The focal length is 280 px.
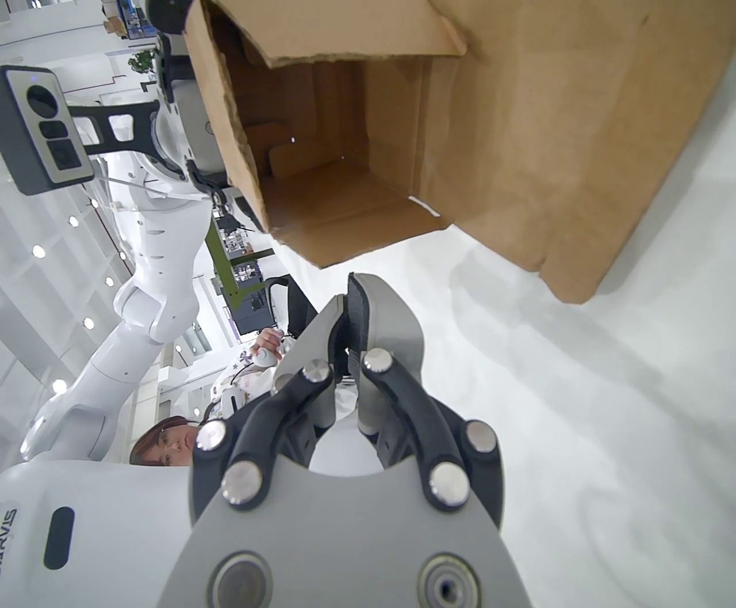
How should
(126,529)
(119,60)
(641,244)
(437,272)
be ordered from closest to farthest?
1. (641,244)
2. (437,272)
3. (126,529)
4. (119,60)

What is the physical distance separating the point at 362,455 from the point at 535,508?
0.380 metres

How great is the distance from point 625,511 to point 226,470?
141 millimetres

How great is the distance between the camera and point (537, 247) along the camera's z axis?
89 millimetres

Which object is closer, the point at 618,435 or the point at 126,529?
the point at 618,435

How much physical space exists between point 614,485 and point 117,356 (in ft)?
2.047

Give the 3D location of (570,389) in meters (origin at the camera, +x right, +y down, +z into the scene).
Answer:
(0.077, 0.039, 0.098)

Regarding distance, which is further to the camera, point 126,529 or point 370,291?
point 126,529

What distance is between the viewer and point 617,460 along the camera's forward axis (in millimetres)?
89

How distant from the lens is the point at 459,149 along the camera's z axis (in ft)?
0.347

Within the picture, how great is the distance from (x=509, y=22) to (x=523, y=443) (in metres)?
0.170

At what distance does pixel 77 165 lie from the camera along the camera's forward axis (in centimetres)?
15.5

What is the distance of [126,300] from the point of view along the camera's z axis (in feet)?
1.383

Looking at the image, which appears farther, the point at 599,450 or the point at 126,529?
the point at 126,529

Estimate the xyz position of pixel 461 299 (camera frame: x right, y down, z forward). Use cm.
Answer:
(4.9, 0.6, 13.8)

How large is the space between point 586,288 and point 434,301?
87 mm

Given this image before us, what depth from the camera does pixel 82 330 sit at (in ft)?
14.147

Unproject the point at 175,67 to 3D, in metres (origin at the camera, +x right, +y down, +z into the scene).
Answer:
(-0.110, -0.126, 0.149)

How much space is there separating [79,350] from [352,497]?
6288mm

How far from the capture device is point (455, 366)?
0.166 metres

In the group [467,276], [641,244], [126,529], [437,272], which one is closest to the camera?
[641,244]

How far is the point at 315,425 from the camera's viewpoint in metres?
0.082

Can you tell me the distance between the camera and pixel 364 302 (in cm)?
9.8
